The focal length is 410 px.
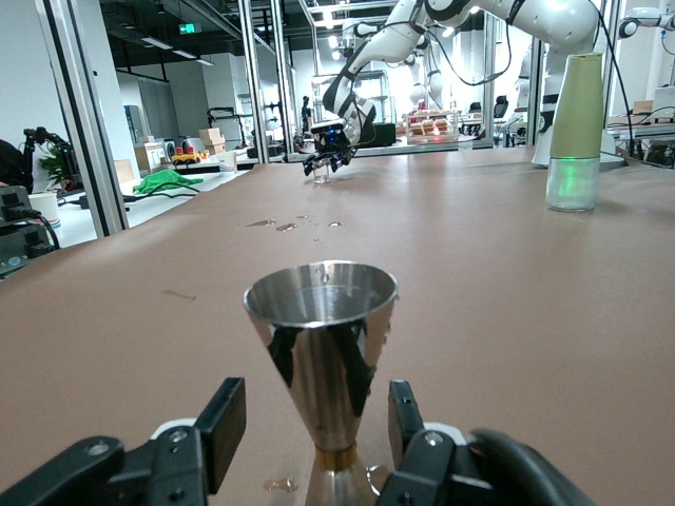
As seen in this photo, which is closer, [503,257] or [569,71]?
[503,257]

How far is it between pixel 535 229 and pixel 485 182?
0.426m

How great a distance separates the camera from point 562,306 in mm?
351

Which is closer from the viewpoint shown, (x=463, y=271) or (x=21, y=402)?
(x=21, y=402)

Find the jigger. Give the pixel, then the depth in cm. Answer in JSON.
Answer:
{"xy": [322, 364], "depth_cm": 11.3}

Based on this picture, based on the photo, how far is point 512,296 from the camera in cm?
37.7

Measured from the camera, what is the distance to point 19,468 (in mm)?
222

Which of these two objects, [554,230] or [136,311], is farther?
[554,230]

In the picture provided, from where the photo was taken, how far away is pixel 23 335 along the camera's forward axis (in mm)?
378

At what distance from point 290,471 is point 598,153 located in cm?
66.2

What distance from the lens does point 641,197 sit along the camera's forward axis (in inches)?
27.70

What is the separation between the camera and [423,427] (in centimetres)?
12.4

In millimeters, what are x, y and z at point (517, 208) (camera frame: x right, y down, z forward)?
(305, -85, 705)

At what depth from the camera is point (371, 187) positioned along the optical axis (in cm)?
103.8

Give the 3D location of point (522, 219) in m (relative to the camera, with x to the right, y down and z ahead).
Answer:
(0.280, -0.058, 0.627)

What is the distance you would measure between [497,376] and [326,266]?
178 millimetres

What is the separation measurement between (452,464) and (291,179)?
124.1 cm

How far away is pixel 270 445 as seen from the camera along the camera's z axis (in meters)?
0.224
